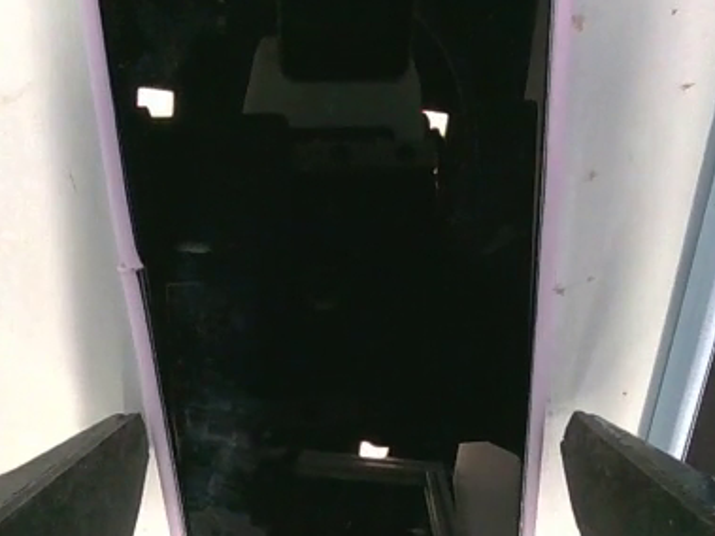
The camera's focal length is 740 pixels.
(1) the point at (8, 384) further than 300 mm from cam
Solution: no
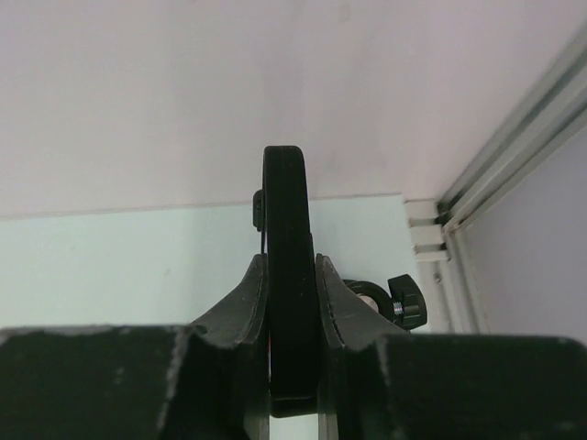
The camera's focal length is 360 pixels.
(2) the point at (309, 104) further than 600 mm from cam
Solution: no
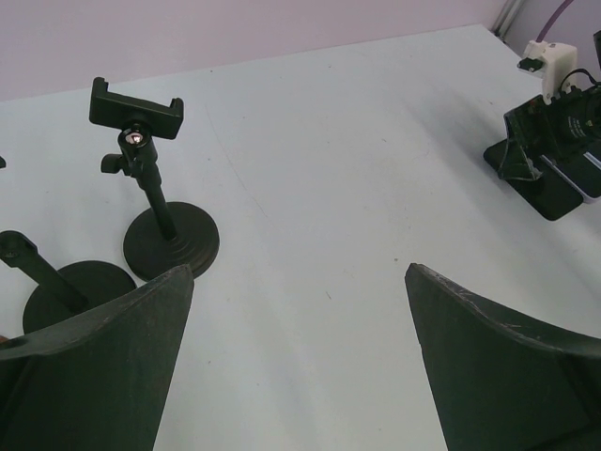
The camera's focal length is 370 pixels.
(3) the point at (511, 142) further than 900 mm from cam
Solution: no
